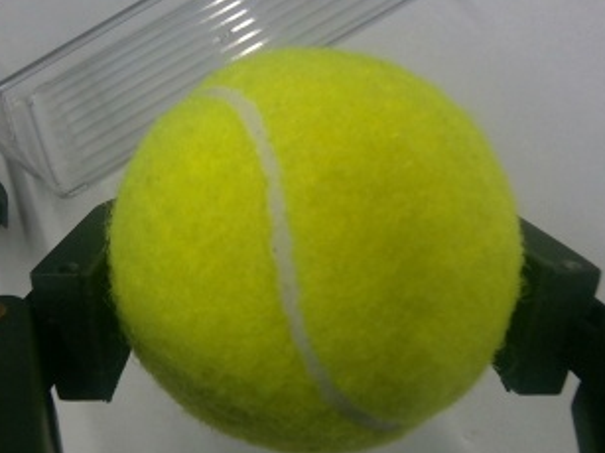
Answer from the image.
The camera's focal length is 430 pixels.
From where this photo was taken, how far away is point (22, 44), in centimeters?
27.8 cm.
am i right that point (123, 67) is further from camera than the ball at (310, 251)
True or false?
True.
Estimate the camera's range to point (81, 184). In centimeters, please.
21.9 cm.
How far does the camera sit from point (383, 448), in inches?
6.0 in.
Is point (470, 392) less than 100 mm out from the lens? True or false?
False.
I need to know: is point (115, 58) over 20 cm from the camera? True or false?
True.
